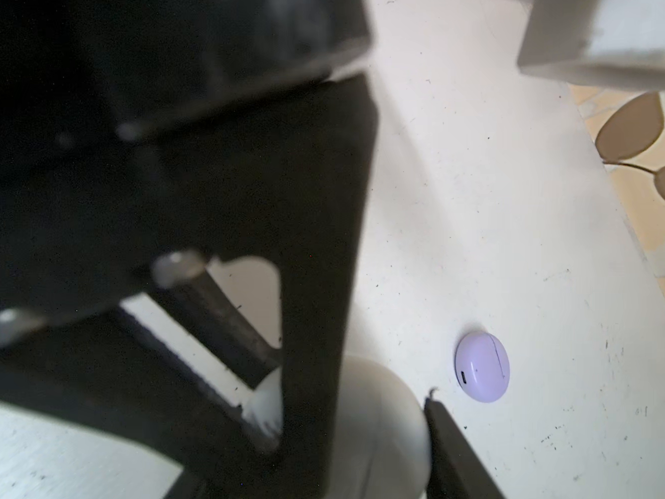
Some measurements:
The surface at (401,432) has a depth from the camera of 8 cm.
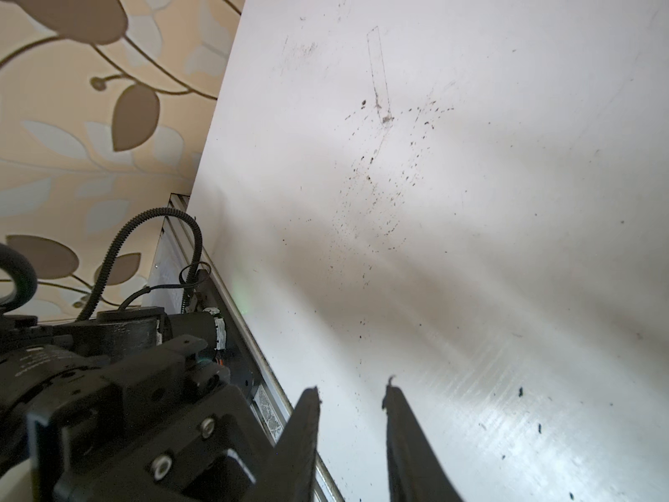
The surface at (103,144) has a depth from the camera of 47 cm.
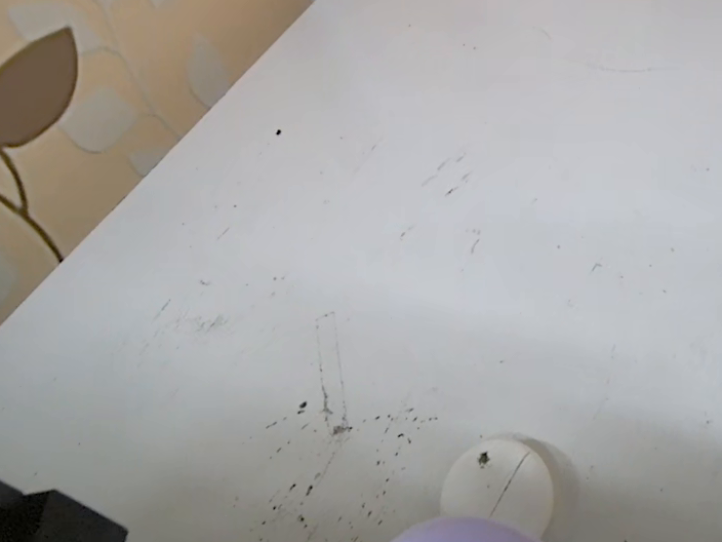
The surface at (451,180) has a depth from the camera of 47 cm.
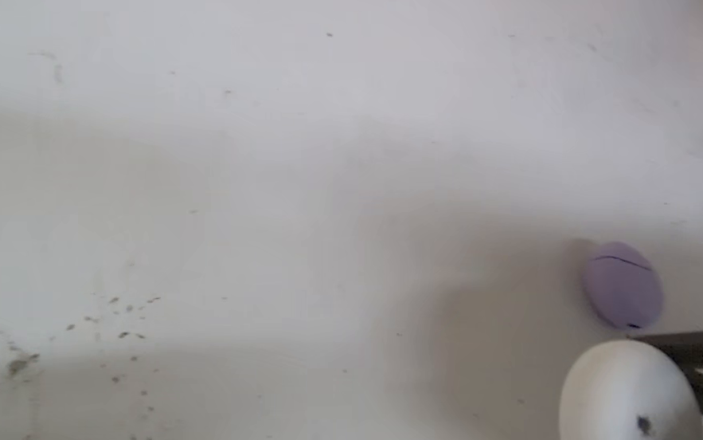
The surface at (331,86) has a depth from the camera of 32 cm.
